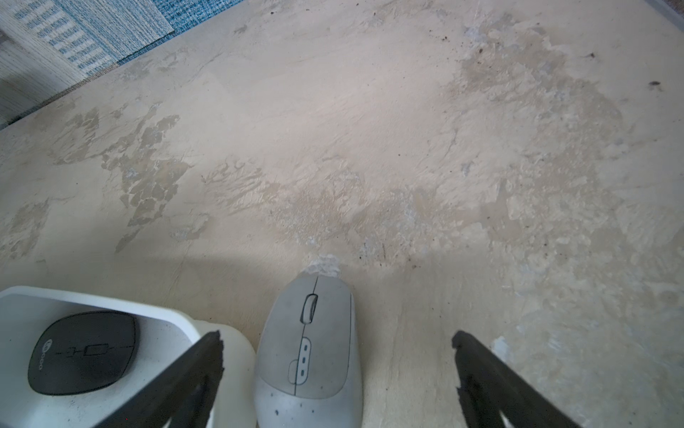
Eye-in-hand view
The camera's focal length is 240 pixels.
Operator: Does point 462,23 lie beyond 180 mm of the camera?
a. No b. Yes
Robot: b. Yes
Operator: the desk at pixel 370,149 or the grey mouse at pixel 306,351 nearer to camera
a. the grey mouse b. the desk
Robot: a. the grey mouse
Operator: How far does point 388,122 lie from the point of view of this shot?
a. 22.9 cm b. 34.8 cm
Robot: a. 22.9 cm
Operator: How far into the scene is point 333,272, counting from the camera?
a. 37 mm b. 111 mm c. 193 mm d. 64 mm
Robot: c. 193 mm
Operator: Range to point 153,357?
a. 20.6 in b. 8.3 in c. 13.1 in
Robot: b. 8.3 in
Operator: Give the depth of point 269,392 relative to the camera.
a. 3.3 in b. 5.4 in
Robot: b. 5.4 in
